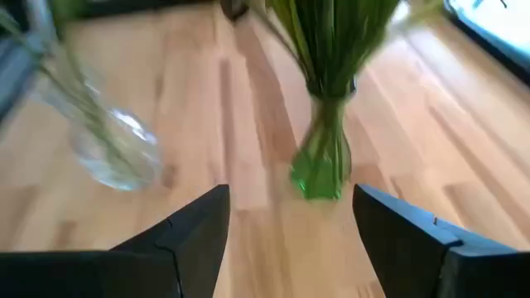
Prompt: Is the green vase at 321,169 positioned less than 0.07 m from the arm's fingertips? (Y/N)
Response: N

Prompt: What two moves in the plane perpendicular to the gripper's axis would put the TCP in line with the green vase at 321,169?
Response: 0.037 m right, 0.052 m down

